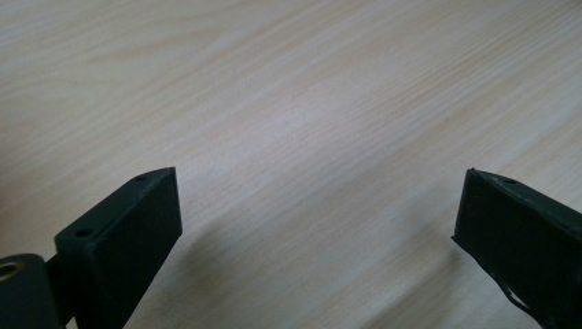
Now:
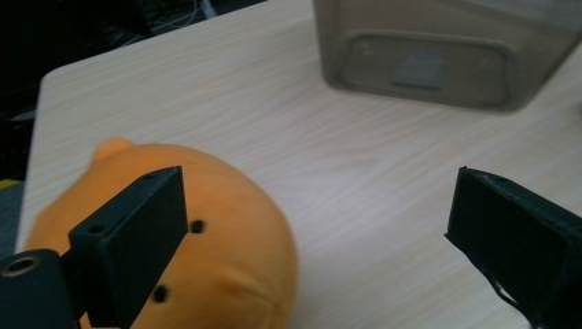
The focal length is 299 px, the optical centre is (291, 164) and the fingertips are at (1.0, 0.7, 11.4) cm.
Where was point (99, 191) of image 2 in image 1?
out of view
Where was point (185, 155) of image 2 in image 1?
out of view
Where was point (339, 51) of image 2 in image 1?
out of view
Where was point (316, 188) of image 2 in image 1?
[112, 80]
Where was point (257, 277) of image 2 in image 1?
out of view
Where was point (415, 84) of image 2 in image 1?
out of view
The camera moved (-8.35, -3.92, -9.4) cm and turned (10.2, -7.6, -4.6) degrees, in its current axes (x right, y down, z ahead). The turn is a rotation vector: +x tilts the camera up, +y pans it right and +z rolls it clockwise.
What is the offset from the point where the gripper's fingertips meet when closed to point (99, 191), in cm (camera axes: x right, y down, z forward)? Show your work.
Same point in image 1: out of view, so can't triangulate
Depth by eye ≈ 12.3 cm
Right of the camera = (x - centre x) · depth / focal length = (99 - 291) · 12.3 / 299 = -7.9 cm
Down from the camera = (y - centre y) · depth / focal length = (191 - 164) · 12.3 / 299 = 1.1 cm
Offset = (right, down, depth) - fingertips = (-7.9, 1.1, 12.3) - (1.0, 0.7, 11.4) = (-8.9, 0.4, 0.9) cm
Between the fingers? no
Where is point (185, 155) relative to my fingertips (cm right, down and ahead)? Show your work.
Same point in image 1: out of view, so can't triangulate
Depth by eye ≈ 15.1 cm
Right of the camera = (x - centre x) · depth / focal length = (185 - 291) · 15.1 / 299 = -5.4 cm
Down from the camera = (y - centre y) · depth / focal length = (155 - 164) · 15.1 / 299 = -0.5 cm
Offset = (right, down, depth) - fingertips = (-5.4, -0.5, 15.1) - (1.0, 0.7, 11.4) = (-6.4, -1.2, 3.7) cm
Between the fingers? no
